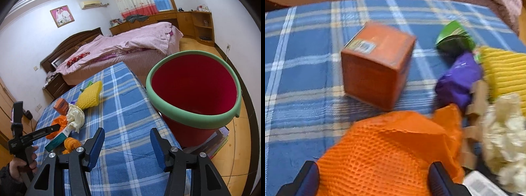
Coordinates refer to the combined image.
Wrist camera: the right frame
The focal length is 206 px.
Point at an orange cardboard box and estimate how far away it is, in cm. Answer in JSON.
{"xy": [377, 65], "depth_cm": 13.4}
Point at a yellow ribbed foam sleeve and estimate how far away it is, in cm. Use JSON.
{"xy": [520, 84], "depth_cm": 15.1}
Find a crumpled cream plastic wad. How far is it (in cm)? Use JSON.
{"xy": [515, 148], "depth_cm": 11.1}
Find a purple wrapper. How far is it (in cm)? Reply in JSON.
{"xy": [459, 81], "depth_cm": 16.0}
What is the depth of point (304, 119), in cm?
16.1
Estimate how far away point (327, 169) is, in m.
0.115
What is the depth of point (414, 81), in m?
0.193
